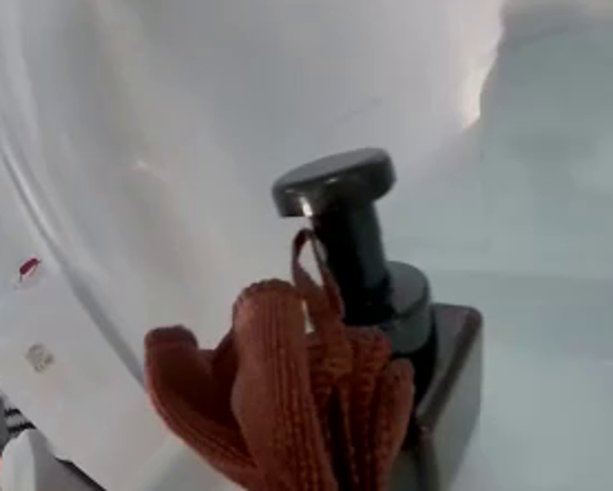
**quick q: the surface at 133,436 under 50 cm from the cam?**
No.

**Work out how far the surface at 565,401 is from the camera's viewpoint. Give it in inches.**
5.2 in.

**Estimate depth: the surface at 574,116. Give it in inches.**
5.7 in.

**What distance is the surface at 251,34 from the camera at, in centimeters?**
22.9 cm.

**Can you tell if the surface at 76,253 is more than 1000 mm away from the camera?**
No.

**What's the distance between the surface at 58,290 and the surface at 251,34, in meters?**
0.759 m.

